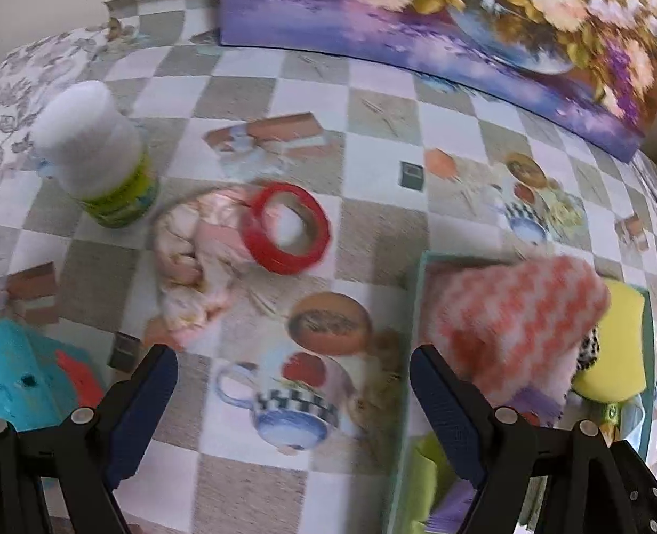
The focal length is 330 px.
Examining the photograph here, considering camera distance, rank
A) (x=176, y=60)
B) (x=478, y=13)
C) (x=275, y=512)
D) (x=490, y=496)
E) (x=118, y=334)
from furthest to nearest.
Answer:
(x=176, y=60)
(x=478, y=13)
(x=118, y=334)
(x=275, y=512)
(x=490, y=496)

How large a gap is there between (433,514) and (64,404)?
0.201 m

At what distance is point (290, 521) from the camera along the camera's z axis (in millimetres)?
158

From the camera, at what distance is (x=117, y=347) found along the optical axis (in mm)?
178

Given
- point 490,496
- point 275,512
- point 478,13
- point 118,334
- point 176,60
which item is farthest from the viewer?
point 176,60

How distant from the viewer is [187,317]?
0.175 meters

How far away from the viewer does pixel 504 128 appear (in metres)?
0.290

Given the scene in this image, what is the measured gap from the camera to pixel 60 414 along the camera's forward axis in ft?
0.306

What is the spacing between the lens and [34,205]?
19.8cm

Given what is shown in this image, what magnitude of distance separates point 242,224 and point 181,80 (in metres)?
0.192

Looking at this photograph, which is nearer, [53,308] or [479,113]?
[53,308]

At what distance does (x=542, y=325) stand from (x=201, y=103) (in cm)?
30.5

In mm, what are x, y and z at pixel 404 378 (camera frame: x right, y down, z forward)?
(49, 71, 197)

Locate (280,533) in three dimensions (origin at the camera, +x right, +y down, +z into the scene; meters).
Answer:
(-0.024, 0.168, 0.154)

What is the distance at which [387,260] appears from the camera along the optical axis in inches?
8.78

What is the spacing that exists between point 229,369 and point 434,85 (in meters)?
0.328

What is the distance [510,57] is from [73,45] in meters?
0.568

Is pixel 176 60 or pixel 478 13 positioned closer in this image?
pixel 478 13

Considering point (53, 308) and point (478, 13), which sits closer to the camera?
point (53, 308)

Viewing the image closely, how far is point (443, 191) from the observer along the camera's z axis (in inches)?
9.79

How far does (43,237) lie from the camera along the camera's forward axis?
0.627 ft

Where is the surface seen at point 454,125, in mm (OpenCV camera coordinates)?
(124, -133, 278)

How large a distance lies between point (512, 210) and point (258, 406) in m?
0.253
